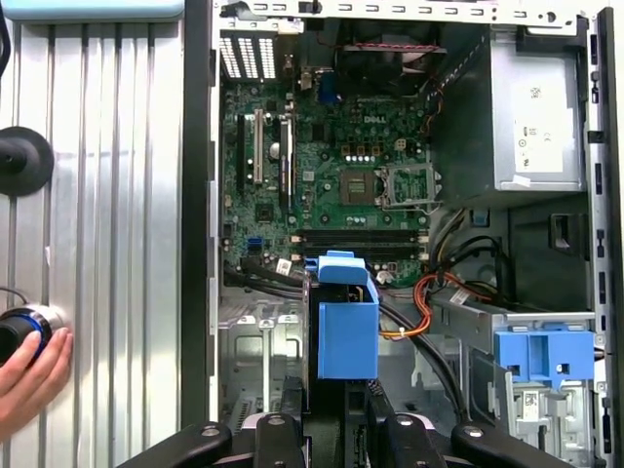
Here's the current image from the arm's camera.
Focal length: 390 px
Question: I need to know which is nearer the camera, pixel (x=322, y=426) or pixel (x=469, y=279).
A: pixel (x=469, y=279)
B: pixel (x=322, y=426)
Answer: B

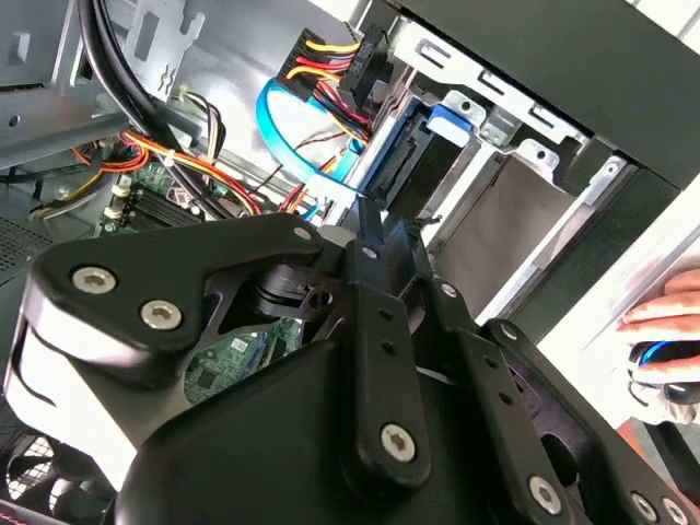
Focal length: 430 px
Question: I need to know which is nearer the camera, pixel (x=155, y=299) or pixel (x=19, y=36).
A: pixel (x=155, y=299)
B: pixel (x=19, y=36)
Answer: A

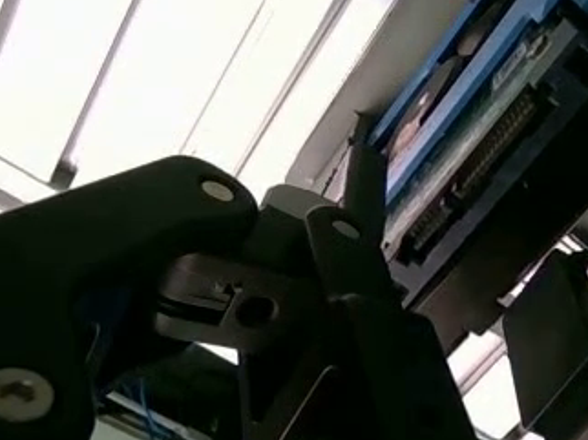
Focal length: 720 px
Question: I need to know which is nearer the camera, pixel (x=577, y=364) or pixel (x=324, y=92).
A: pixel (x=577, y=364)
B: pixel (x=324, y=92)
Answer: A

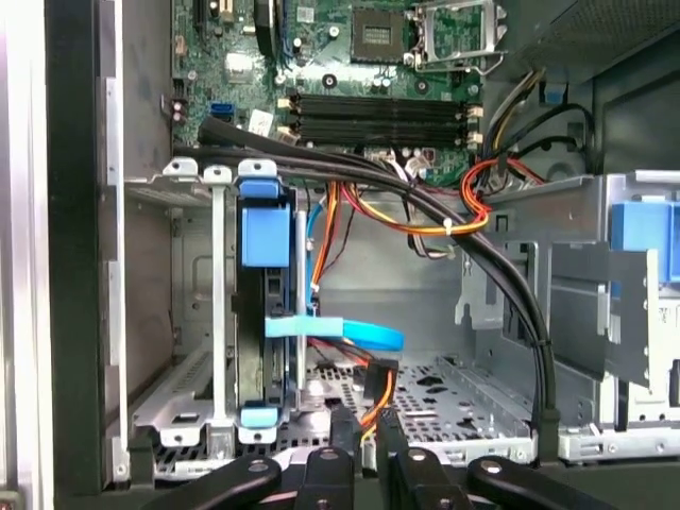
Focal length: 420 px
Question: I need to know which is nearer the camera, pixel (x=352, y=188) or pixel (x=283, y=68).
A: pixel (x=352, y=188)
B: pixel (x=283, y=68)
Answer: A

